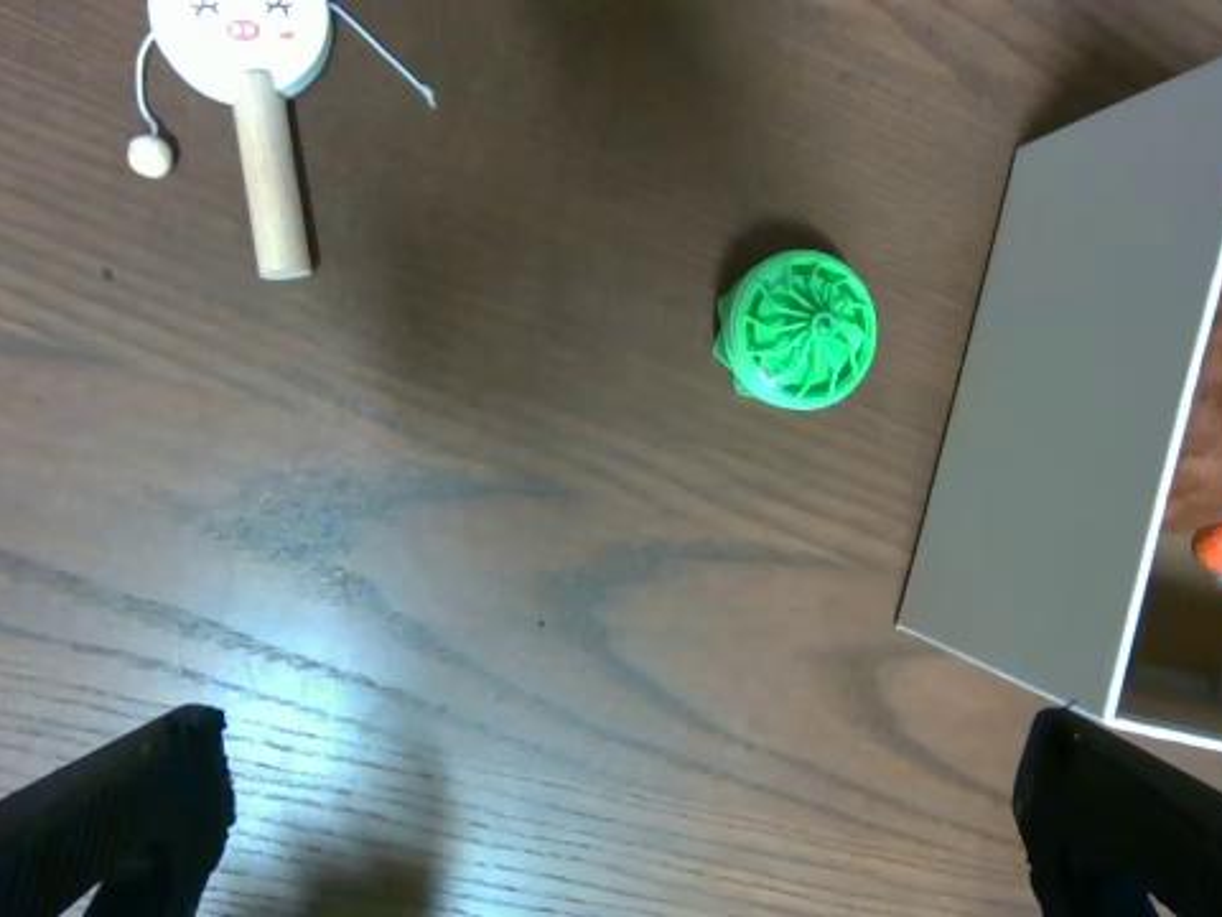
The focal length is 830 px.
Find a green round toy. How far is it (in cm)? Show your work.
Pixel: (795, 347)
Edges: (740, 392), (857, 275)
Size in the image = √((857 - 740)² + (392 - 275)²) = 165 px
Real size ≈ 5.3 cm
Depth = focal length · real size / size in the image = 830 · 5.3 / 165 = 26.7 cm
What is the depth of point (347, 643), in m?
0.266
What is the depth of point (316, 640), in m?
0.264
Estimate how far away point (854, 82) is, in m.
0.293
